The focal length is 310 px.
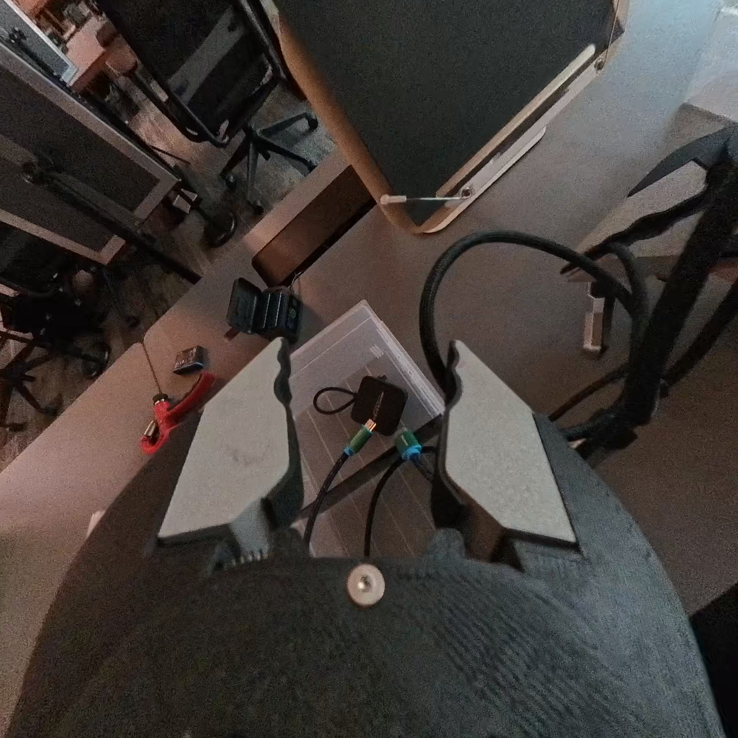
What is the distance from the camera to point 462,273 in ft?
1.36

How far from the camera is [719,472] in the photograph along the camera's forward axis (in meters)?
0.27

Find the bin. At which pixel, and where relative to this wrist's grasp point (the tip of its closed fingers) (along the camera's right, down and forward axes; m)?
(359, 343), offset (-0.011, -0.016, 0.223)

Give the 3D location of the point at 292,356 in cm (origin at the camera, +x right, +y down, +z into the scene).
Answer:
(-8.4, -1.3, 34.1)

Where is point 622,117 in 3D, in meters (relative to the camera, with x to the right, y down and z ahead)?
(0.326, -0.324, 0.398)

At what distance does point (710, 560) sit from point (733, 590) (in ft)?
0.12

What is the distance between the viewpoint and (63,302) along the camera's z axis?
6.808ft

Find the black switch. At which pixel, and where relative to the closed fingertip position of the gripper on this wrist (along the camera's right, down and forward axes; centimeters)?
[379, 403], offset (1.3, 5.6, 22.1)

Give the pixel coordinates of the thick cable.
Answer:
[431,295]

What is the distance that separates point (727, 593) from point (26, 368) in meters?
3.05

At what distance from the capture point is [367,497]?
371 mm

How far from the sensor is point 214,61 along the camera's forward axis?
51.56 inches

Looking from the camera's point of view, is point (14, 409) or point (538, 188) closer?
point (538, 188)

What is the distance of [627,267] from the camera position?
0.21 metres

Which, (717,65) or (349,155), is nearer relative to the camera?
(349,155)

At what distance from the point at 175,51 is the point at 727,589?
200.3 cm

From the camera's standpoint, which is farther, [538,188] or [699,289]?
[538,188]

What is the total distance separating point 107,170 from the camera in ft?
1.71

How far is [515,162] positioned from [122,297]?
2.44 meters

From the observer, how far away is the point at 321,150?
1793mm
